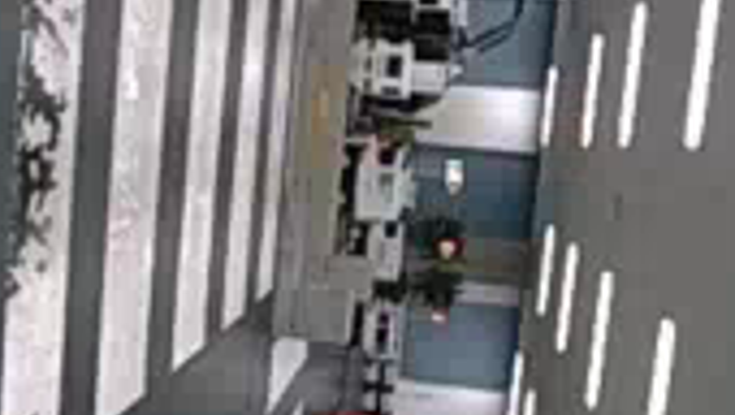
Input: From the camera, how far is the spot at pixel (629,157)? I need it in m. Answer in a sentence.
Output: The spot at pixel (629,157) lies at roughly 8.506 meters from the camera.
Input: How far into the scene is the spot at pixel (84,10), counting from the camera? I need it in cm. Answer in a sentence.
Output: Looking through the camera, the spot at pixel (84,10) is about 275.1 centimeters away.
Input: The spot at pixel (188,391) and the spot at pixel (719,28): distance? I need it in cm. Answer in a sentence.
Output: A string stretched from the spot at pixel (188,391) to the spot at pixel (719,28) would measure 403.8 centimeters.
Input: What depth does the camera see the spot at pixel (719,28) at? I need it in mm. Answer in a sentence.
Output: From where the picture was taken, the spot at pixel (719,28) is about 6179 millimeters away.
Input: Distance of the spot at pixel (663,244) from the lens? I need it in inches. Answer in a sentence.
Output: The spot at pixel (663,244) has a depth from the camera of 275.8 inches.
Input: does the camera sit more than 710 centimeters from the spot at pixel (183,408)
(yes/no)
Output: no
